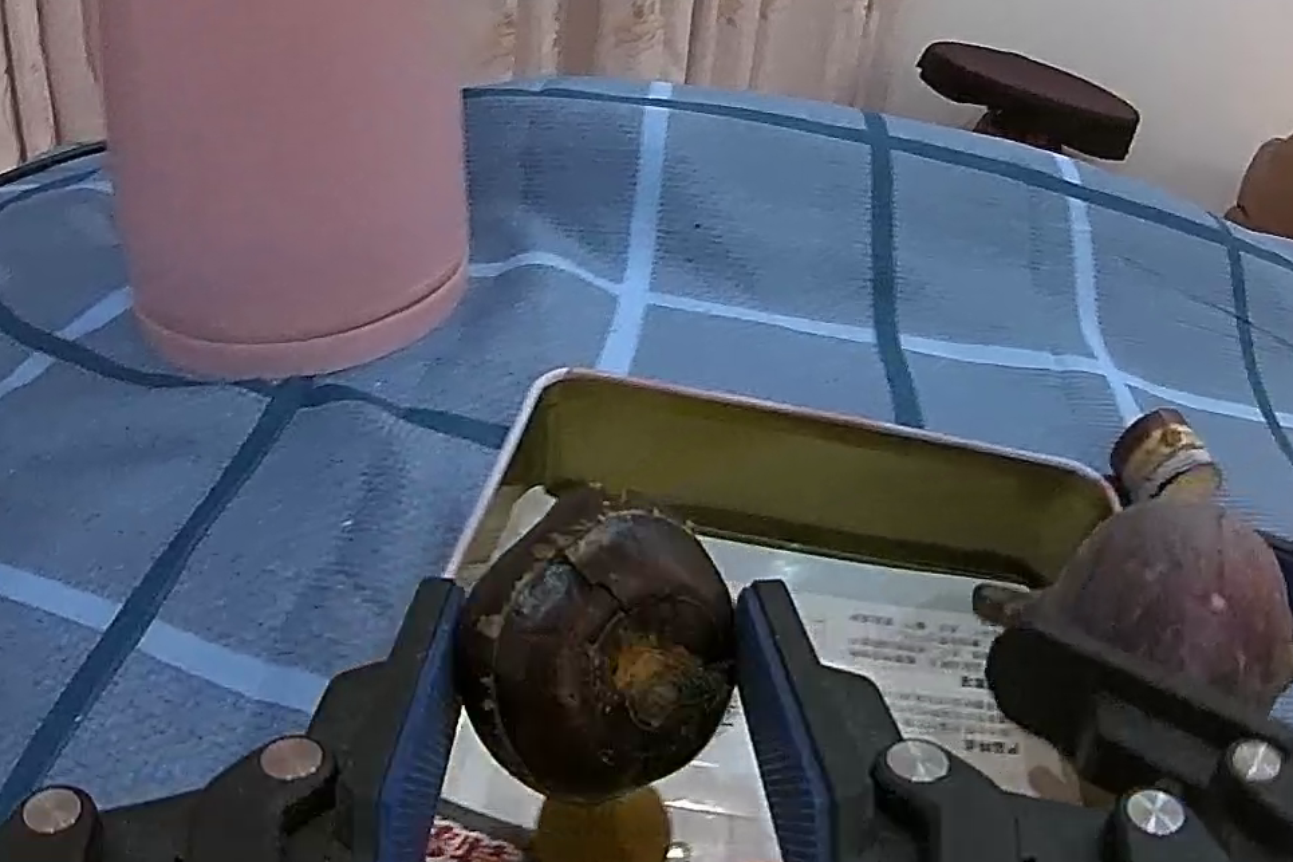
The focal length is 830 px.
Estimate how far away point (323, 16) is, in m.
0.212
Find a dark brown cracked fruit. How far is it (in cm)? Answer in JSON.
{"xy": [595, 661], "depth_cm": 10.1}
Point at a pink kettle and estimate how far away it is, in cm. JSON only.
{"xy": [280, 28], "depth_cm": 20.9}
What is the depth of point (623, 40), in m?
1.295
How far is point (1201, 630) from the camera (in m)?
0.093
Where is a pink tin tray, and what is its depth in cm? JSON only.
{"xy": [803, 417], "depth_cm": 19.4}
